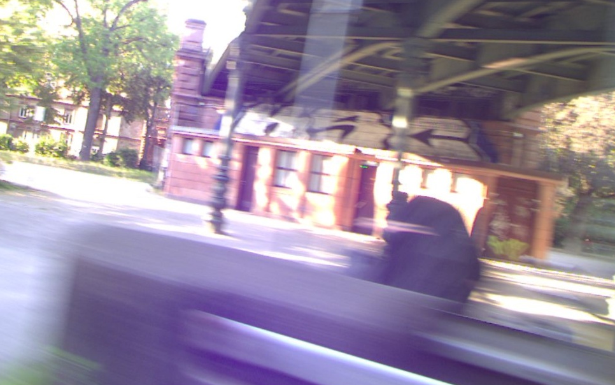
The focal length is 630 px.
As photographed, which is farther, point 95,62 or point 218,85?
point 95,62

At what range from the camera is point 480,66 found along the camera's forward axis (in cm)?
1795

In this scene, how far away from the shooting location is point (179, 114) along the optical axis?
27432mm

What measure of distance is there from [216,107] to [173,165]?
4.22 meters

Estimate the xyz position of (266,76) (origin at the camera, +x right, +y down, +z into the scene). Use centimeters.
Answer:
(-175, -463, 2594)

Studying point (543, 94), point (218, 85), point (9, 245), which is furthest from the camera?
point (218, 85)

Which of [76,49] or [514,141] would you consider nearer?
[514,141]

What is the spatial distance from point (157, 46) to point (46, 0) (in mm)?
11188

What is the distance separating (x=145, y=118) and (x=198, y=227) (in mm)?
48706

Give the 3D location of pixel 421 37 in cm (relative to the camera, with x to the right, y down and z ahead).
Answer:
(228, -305, 1311)

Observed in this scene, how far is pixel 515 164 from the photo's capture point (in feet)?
75.3

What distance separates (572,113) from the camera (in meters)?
29.6

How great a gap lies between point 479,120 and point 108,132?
55.0 meters

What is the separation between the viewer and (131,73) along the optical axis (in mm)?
49382

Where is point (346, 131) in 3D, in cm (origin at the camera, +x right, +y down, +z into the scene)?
(148, -232, 2506)

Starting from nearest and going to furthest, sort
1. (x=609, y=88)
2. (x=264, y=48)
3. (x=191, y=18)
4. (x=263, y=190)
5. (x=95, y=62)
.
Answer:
(x=609, y=88)
(x=264, y=48)
(x=263, y=190)
(x=191, y=18)
(x=95, y=62)

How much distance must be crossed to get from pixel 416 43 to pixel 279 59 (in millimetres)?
10475

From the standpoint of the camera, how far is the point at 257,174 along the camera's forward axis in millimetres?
23013

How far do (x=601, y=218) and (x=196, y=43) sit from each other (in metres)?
29.6

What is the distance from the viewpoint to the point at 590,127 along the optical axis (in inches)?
1117

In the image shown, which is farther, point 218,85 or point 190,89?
point 218,85

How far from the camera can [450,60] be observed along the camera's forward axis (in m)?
19.7

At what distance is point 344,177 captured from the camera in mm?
21444
